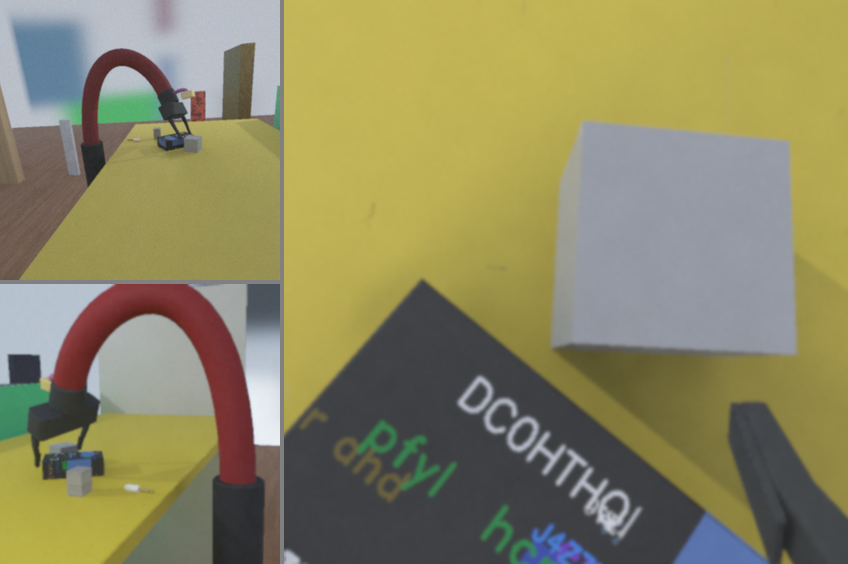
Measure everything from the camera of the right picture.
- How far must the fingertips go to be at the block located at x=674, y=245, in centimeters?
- 5.4 cm.
